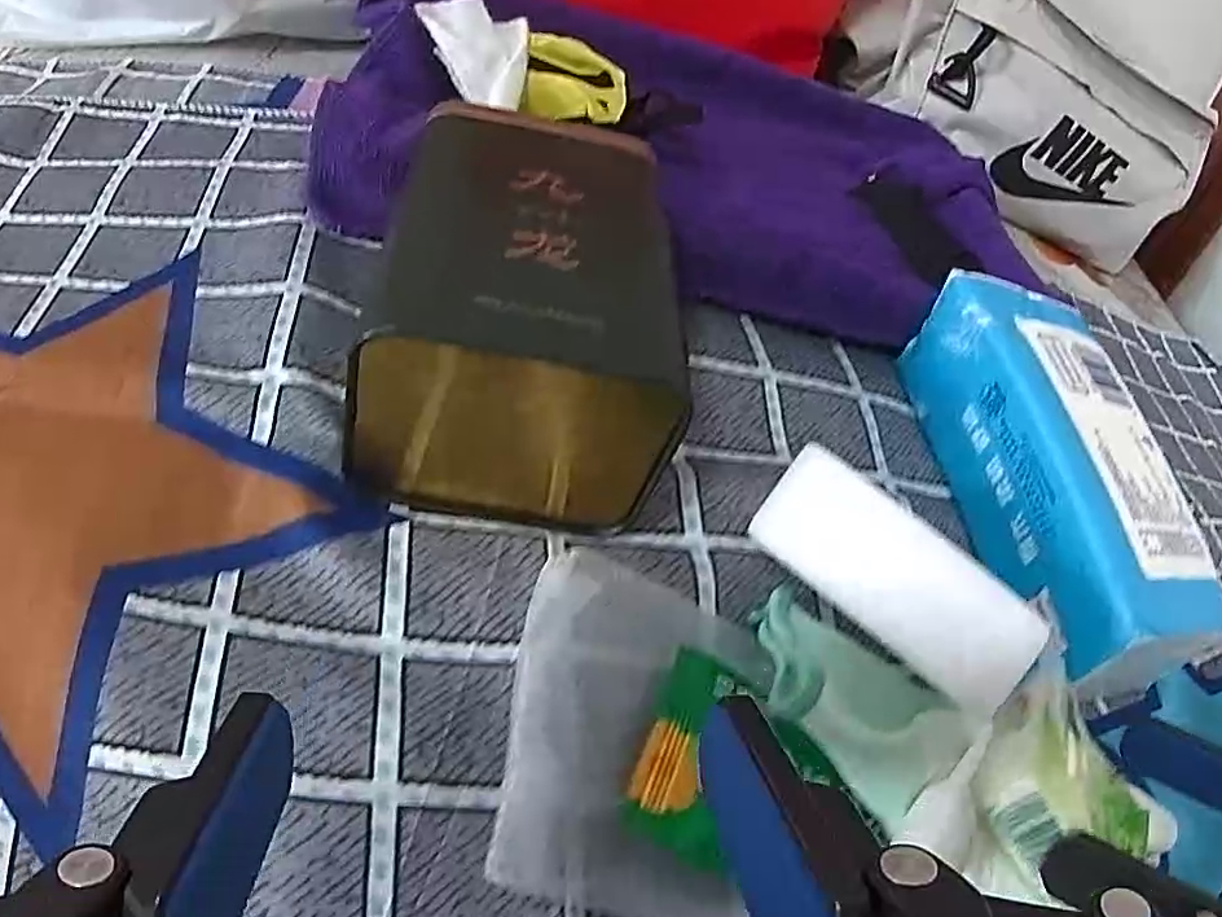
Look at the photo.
Input: Which one's further back, the purple towel located at (769, 191) or the translucent pouch located at (614, 735)?
Output: the purple towel
Input: Check whether the dark tin tissue box located at (523, 333) measures more than 5 in from side to side.
Output: no
Input: Say the depth of the grey Nike bag located at (1028, 126).
Output: approximately 15.5 in
Input: Between the orange star located at (31, 488) and the dark tin tissue box located at (523, 333), how far is it?
Output: approximately 5.4 in
